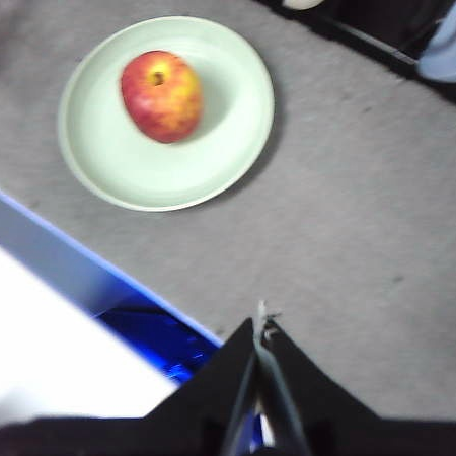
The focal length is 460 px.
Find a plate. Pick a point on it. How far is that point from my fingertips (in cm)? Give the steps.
Where the fingertips would meet: pixel (259, 330), depth ≈ 13.4 cm
Plate: pixel (166, 177), depth ≈ 43.0 cm
Forward = object depth − fingertip depth = 43.0 − 13.4 = 29.6 cm
Right of the fingertips ≈ -8.8 cm
Down from the fingertips ≈ -8.6 cm
Straight-line distance = √(forward² + right² + down²) = √(29.6² + (-8.8)² + (-8.6)²) = 32.1 cm
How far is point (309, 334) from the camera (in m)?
0.394
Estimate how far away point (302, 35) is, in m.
0.466
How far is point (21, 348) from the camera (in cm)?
39.8
